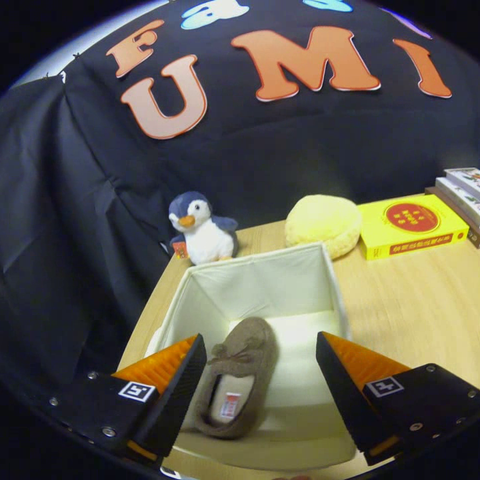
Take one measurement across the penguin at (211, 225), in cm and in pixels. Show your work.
Real size ≈ 14.8 cm
Opposite edges: (177, 229), (237, 223)
Apparent size = √((237 - 177)² + (229 - 223)²) = 60 px
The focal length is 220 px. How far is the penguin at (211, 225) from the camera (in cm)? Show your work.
Distance = focal length × real size / apparent size = 220 × 14.8 / 60 = 54.3 cm
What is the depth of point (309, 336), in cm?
30.9
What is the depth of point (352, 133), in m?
0.49
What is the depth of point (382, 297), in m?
0.33
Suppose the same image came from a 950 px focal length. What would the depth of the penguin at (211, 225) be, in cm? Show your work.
Distance = focal length × real size / apparent size = 950 × 14.8 / 60 = 234.3 cm
